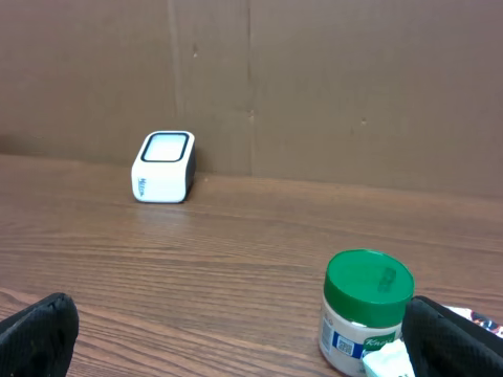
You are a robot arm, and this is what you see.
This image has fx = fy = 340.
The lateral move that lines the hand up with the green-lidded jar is 9 cm to the right.
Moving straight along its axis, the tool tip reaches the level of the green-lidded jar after 13 cm.
